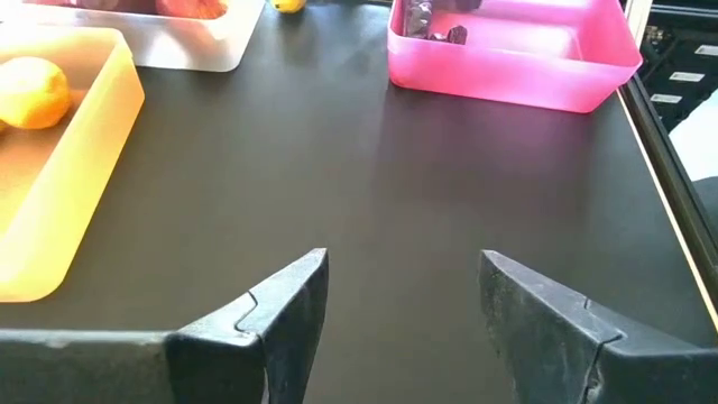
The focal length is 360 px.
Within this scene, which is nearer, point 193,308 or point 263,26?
point 193,308

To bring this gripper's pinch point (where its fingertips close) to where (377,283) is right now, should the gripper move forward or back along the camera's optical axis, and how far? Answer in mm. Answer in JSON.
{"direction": "forward", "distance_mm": 187}

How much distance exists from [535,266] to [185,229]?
0.999 ft

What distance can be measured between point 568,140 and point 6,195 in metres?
0.55

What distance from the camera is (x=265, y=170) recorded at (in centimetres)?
35.4

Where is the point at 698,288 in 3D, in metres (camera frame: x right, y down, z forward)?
(0.287, 0.071, 0.307)

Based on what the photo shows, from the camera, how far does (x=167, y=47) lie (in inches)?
15.55

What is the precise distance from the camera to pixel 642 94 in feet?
1.43

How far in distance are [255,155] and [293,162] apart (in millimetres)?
39

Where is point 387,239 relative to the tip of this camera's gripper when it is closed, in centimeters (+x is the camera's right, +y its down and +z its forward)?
(1.2, 1.1, 20.9)

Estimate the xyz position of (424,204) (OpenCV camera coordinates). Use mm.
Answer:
(58, -1, 340)

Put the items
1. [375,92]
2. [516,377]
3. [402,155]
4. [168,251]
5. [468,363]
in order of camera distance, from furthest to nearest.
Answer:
1. [375,92]
2. [402,155]
3. [168,251]
4. [468,363]
5. [516,377]

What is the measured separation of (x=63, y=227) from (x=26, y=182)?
0.10 metres

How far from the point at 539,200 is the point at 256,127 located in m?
0.30

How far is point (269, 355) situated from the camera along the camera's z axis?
0.06m

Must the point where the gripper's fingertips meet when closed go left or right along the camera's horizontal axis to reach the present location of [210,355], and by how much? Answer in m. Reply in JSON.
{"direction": "left", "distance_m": 0.030}

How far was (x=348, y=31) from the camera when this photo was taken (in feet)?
1.60

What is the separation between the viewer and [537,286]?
7.8 cm

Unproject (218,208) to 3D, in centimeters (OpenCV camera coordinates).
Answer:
(-13.0, 0.2, 32.7)

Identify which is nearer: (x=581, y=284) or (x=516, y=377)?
(x=516, y=377)

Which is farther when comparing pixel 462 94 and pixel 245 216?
pixel 462 94

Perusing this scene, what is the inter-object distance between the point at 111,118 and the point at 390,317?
1.016ft

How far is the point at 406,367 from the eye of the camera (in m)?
0.26

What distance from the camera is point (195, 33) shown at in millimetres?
376

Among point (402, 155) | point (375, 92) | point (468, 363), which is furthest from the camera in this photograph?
point (375, 92)

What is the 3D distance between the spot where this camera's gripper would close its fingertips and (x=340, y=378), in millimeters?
182

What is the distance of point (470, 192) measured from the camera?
35.1 centimetres
